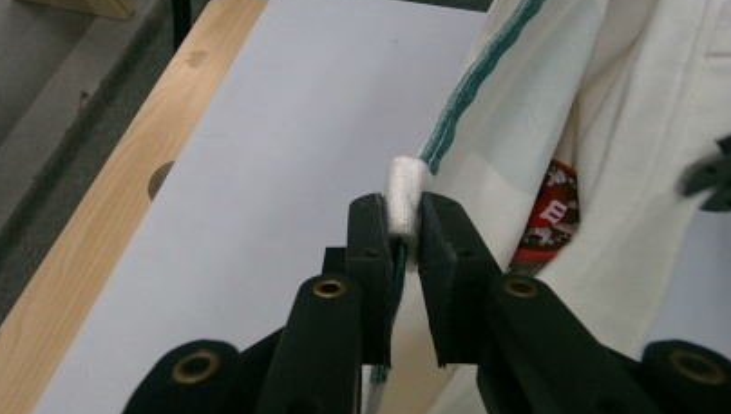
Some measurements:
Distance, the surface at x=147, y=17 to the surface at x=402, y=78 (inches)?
54.0 in
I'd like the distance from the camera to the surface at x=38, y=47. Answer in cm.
136.0 cm
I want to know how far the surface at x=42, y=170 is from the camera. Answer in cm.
116.7 cm
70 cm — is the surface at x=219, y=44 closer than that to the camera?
Yep
